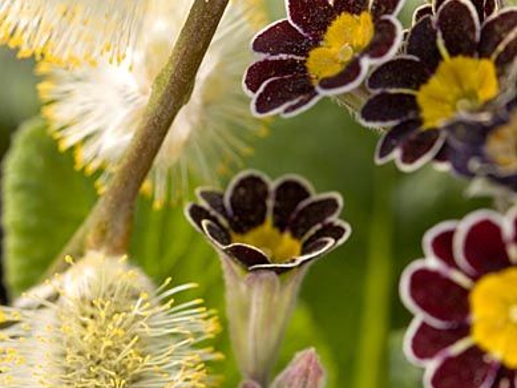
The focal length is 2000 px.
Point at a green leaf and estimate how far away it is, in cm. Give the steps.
Location: (39, 203)
Endpoints: (27, 289), (44, 122)
Size in the image = sqrt((44 - 27)^2 + (289 - 122)^2) = 168 px
Actual size: about 2.3 cm
Depth = focal length * actual size / size in the image = 2000 * 2.3 / 168 = 27.4 cm
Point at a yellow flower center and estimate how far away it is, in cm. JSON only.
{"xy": [456, 89], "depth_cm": 21.6}
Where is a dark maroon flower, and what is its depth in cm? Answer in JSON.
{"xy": [328, 32], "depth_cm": 22.8}
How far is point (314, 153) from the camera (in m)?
0.326
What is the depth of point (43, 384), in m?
0.227
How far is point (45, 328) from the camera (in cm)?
23.0
